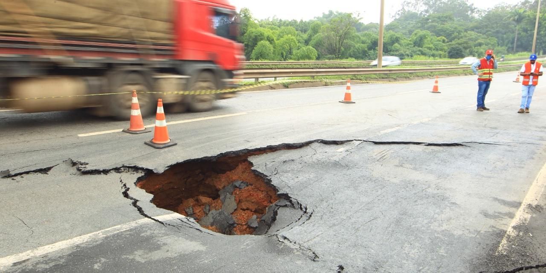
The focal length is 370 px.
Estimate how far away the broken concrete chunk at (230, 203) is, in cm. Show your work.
Opposite edges: (229, 194), (229, 214)
True size ≈ 23.5 cm
Size in pixels = 214 − 194 = 20 px
Distance = focal length × true size / size in pixels = 370 × 23.5 / 20 = 434.8 cm
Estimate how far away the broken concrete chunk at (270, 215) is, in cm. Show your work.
Opposite edges: (275, 204), (264, 223)
True size ≈ 23.0 cm
Size in pixels = √((275 − 264)² + (223 − 204)²) = 22 px
Distance = focal length × true size / size in pixels = 370 × 23.0 / 22 = 386.8 cm
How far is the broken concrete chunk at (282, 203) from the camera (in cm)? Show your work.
Opposite edges: (274, 203), (291, 204)
True size ≈ 18.0 cm
Size in pixels = √((291 − 274)² + (204 − 203)²) = 17 px
Distance = focal length × true size / size in pixels = 370 × 18.0 / 17 = 391.8 cm
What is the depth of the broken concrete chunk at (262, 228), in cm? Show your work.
Opposite edges: (263, 221), (257, 235)
True size ≈ 15.4 cm
Size in pixels = √((263 − 257)² + (235 − 221)²) = 15 px
Distance = focal length × true size / size in pixels = 370 × 15.4 / 15 = 379.9 cm
